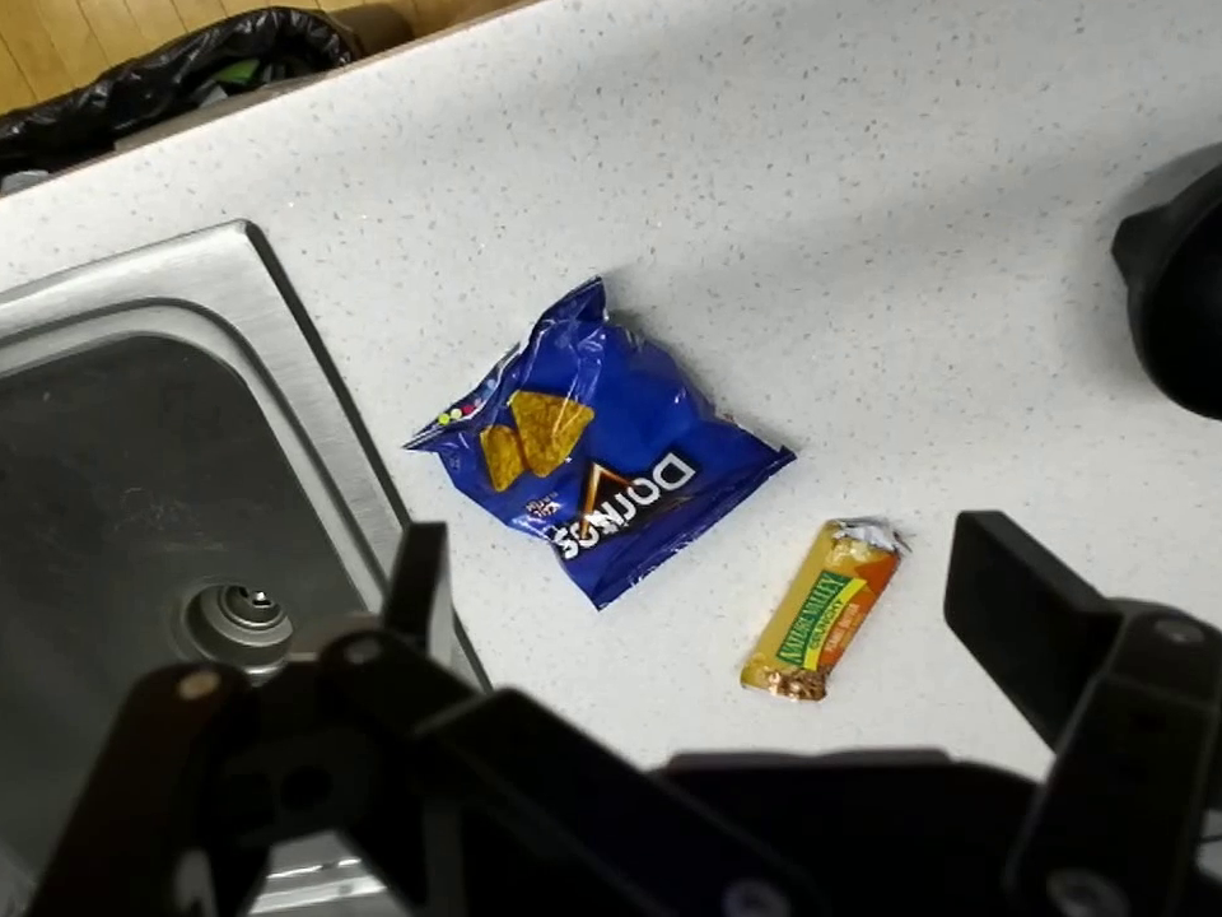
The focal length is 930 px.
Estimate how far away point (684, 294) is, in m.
0.442
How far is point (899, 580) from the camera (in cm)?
52.4
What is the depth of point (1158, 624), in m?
0.112
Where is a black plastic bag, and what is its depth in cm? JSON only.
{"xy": [134, 101], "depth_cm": 81.3}
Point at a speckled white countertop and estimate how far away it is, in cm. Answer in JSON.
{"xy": [948, 164], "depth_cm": 40.7}
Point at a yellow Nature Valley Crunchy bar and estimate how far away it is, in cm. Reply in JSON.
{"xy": [822, 610], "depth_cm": 50.6}
